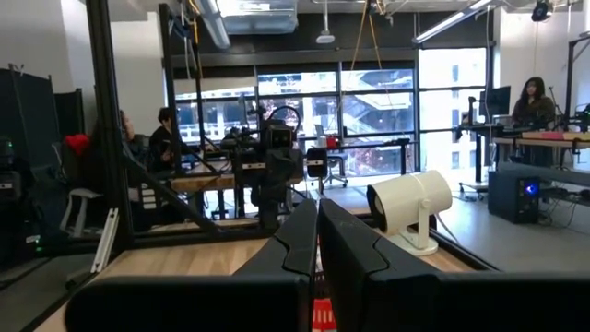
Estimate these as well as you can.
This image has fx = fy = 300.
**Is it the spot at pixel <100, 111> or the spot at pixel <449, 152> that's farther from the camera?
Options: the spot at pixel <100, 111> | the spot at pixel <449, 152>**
the spot at pixel <449, 152>

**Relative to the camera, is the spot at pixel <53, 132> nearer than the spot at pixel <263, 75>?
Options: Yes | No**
Yes

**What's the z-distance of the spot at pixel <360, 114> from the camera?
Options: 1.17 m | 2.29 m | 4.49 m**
4.49 m

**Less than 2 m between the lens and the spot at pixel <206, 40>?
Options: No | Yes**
No

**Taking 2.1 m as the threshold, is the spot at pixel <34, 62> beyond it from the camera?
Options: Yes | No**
Yes

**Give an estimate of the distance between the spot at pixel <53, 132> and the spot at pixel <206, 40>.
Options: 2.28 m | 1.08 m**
2.28 m

